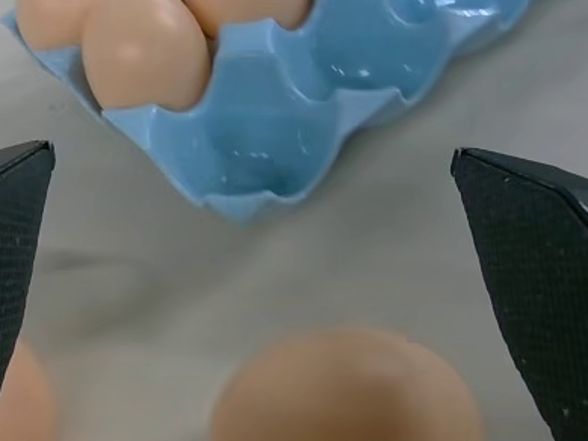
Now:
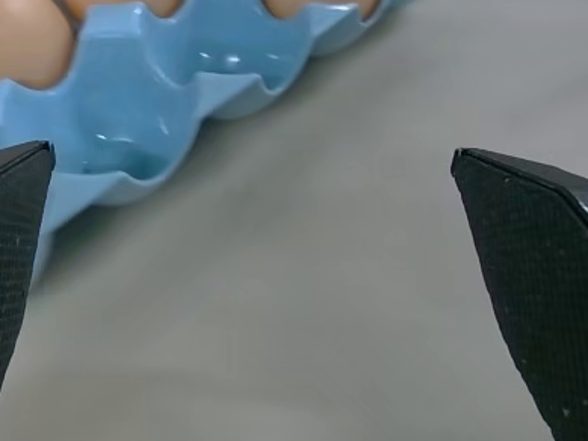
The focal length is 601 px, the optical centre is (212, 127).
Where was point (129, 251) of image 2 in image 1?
[365, 175]
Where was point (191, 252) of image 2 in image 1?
[425, 175]
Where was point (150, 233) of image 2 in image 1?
[381, 160]
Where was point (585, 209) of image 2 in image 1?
on the gripper
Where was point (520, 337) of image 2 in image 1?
on the gripper
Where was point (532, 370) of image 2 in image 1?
on the gripper
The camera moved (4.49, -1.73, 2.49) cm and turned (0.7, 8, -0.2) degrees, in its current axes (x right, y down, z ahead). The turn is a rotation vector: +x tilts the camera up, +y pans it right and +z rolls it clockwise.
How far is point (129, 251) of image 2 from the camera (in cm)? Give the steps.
Match in image 1: (365, 175)
Lens distortion: small
Corrected for the turn = (365, 175) rotated by (-0.7, -8, 0.2) degrees = (278, 181)
Parallax in x = 278 - 129 = 149 px
Pixels from centre = 278 - 212 = 66 px
Depth = (focal length * move right - pixels from centre * move ahead) / parallax = (601 * 4.49 - 66 * 2.49) / 149 = (2698.49 - 164.34) / 149 = 2534.15 / 149 = 17.0 cm
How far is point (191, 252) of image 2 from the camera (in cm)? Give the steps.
Match in image 1: (425, 175)
Lens distortion: small
Corrected for the turn = (425, 175) rotated by (-0.7, -8, 0.2) degrees = (334, 181)
Parallax in x = 334 - 191 = 143 px
Pixels from centre = 334 - 212 = 122 px
Depth = (focal length * move right - pixels from centre * move ahead) / parallax = (601 * 4.49 - 122 * 2.49) / 143 = (2698.49 - 303.78) / 143 = 2394.71 / 143 = 16.7 cm
